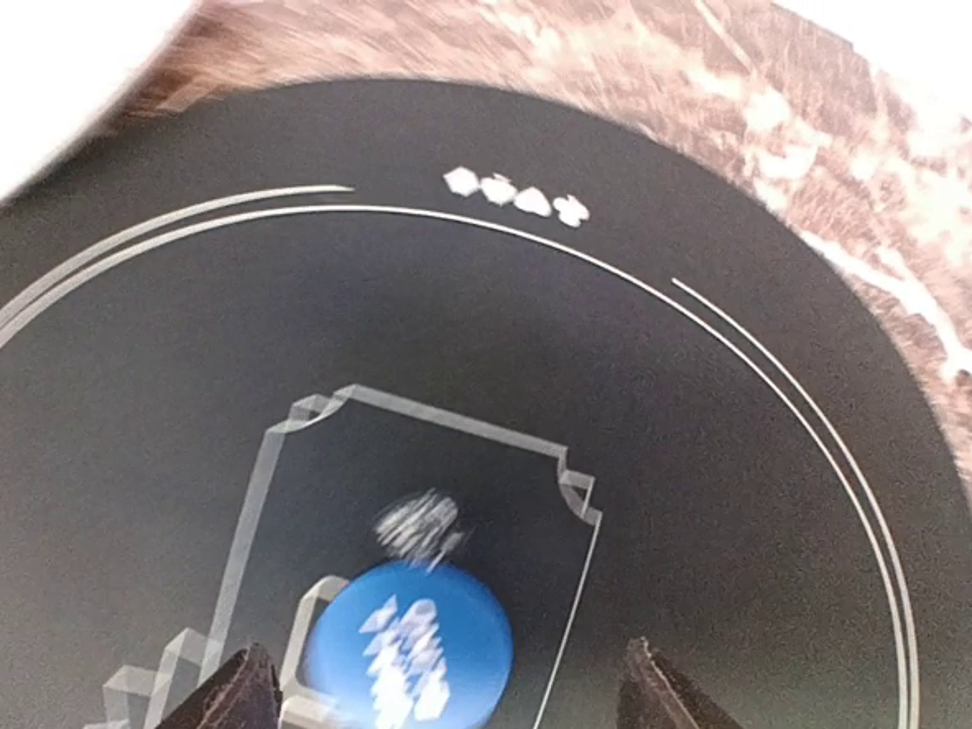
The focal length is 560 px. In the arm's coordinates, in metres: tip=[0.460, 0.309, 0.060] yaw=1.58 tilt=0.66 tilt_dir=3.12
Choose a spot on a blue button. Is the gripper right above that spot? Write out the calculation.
Blue button: pixel (411, 645)
Spot straight below the gripper: (444, 640)
Gap right in the picture: about -0.008 m
Gap up in the picture: about -0.001 m
Picture right, in the arm's axes = (cos(yaw), sin(yaw)) = (cos(1.58), sin(1.58)) = (-0.009, 1.000)
Picture up, in the arm's axes = (-sin(yaw), cos(yaw)) = (-1.000, -0.009)
Move = gap right * picture right + gap up * picture up = -0.008 * (-0.009, 1.000) + (-0.001) * (-1.000, -0.009) = (0.001, -0.008) m
Target = tip + move = (0.460, 0.309) + (0.001, -0.008) = (0.461, 0.301) m
Length of the move = sqrt(0.001^2 + (-0.008)^2) = 0.008 m
Lined up (within 0.02 m)? 0.008 < 0.02, so yes
